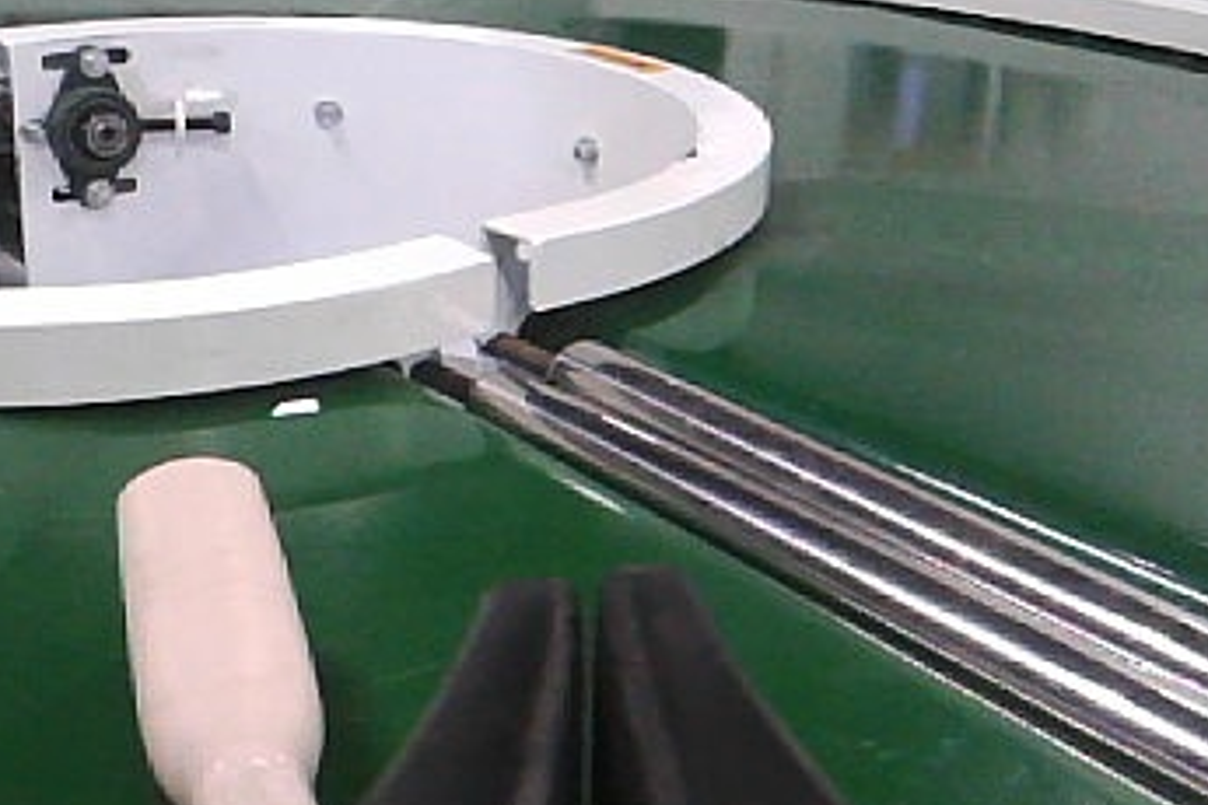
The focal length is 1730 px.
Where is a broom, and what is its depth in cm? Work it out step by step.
Pixel: (229, 659)
Edge pixels: (138, 725), (315, 685)
Apparent size = √((315 − 138)² + (725 − 685)²) = 181 px
Physical size ≈ 3.7 cm
Depth = focal length × physical size ÷ apparent size = 1730 × 3.7 ÷ 181 = 35.4 cm
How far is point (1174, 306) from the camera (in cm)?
79.3
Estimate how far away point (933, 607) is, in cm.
52.2
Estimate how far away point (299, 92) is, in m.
1.170
